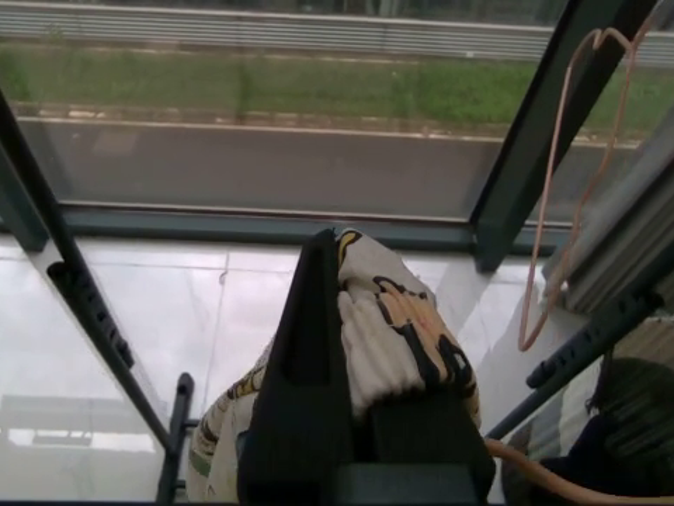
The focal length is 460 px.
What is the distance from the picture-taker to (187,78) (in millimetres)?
1183

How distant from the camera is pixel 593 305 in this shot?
148.5 centimetres

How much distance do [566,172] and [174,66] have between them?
119.6 cm

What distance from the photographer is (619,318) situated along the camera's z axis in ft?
2.063

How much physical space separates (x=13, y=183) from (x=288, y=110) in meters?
0.847

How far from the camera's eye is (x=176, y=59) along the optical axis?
3.755 feet

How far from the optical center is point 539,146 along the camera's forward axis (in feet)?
4.021

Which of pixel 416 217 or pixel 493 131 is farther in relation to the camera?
pixel 416 217

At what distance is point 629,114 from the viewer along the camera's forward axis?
4.244ft

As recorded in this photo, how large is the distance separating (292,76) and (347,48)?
15.8 centimetres

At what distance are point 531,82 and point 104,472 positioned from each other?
4.851ft

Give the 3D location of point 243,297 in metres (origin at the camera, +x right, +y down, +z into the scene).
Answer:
(-0.295, 0.139, 1.410)

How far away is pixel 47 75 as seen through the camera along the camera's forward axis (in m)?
1.152

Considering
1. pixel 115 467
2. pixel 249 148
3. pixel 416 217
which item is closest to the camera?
pixel 115 467

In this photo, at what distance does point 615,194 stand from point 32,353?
163.2 cm

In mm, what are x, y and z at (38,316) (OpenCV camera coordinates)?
(-896, 192, 1286)

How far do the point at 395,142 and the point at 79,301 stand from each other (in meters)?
1.031

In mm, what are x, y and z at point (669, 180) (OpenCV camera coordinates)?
(770, -169, 1128)

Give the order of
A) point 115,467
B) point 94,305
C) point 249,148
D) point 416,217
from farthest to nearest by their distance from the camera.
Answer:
point 416,217, point 249,148, point 115,467, point 94,305

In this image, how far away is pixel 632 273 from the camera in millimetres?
1357

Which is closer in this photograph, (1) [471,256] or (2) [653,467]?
(2) [653,467]

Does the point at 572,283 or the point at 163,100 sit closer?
the point at 163,100

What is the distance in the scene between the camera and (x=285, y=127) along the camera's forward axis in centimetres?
131.7
